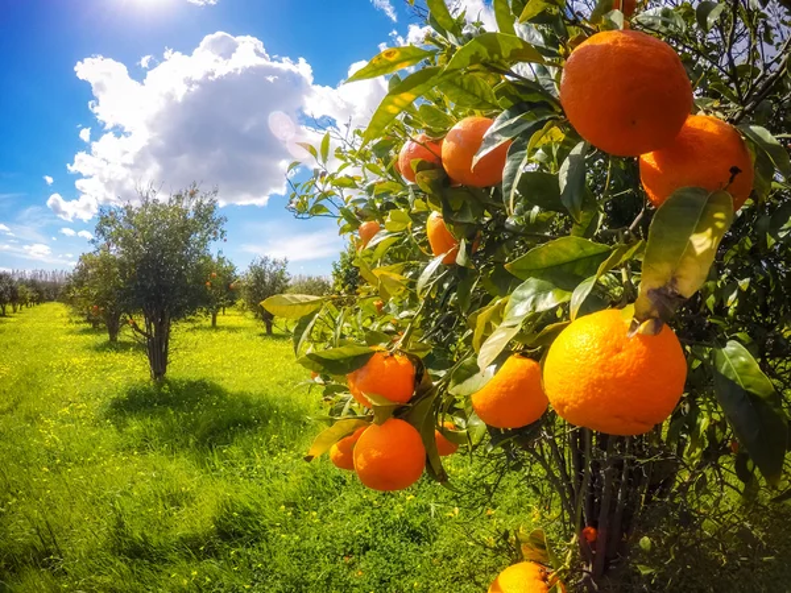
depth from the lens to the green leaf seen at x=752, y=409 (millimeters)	393
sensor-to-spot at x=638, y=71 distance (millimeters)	389
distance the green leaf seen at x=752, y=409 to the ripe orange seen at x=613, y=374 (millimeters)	82
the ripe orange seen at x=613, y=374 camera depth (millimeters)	391
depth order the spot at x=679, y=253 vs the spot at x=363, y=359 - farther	spot at x=363, y=359
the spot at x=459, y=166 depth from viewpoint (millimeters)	459
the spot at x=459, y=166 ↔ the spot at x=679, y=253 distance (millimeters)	155
